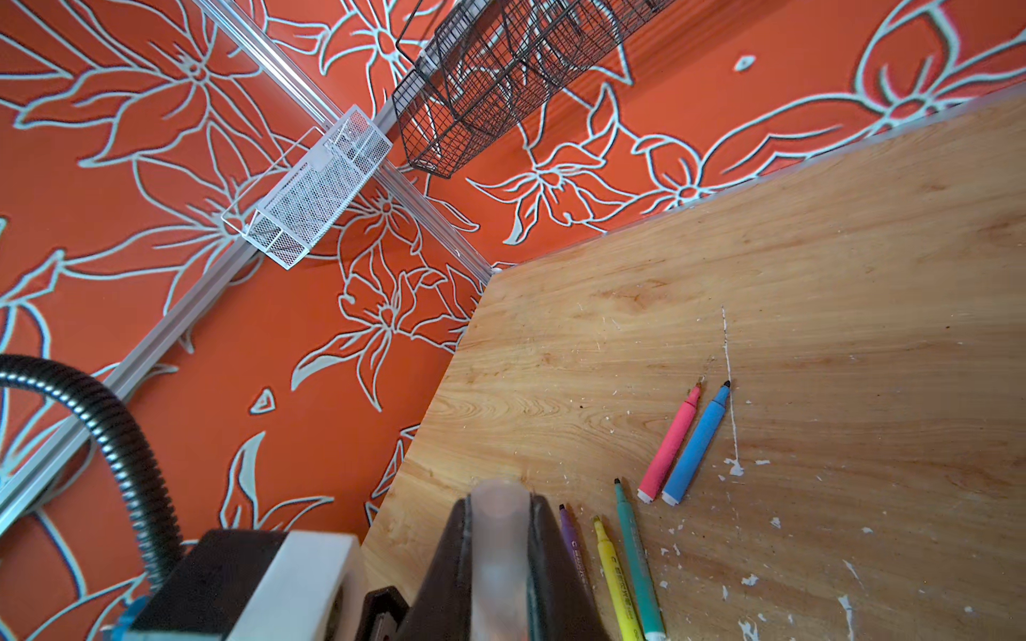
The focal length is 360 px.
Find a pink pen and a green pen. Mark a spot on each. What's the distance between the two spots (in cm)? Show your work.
Pink pen: pixel (653, 479), depth ≈ 34.1 cm
Green pen: pixel (643, 586), depth ≈ 29.8 cm
Offset across the image ≈ 7.0 cm
Depth offset = 34.1 - 29.8 = 4.3 cm
Straight-line distance = √(offset across the image² + depth offset²) = √(7.0² + 4.3²) = 8.2 cm
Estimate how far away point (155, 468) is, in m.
0.119
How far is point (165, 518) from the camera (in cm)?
11.5
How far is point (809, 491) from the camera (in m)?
0.269
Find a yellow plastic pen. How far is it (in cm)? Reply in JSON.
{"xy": [607, 553], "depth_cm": 33.1}
